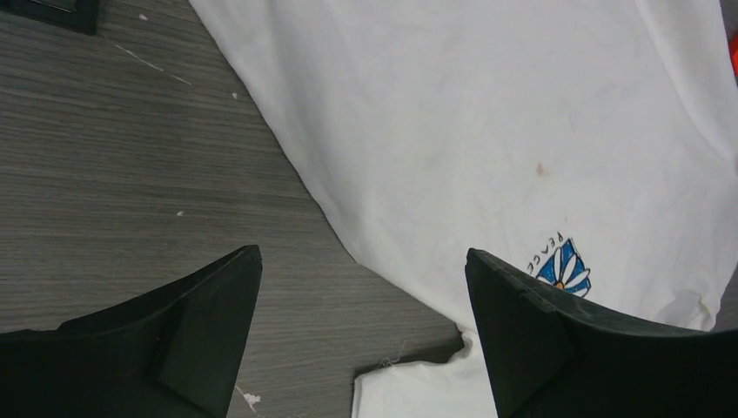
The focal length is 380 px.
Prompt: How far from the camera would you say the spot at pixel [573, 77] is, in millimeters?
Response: 319 mm

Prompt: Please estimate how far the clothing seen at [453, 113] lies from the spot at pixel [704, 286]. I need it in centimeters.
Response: 44.2 cm

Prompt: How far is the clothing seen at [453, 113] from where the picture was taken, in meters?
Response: 0.274 m

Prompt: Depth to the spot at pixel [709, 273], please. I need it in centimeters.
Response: 46.6 cm

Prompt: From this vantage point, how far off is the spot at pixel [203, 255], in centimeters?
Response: 21.7 cm

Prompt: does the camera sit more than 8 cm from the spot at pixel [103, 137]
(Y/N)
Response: Y

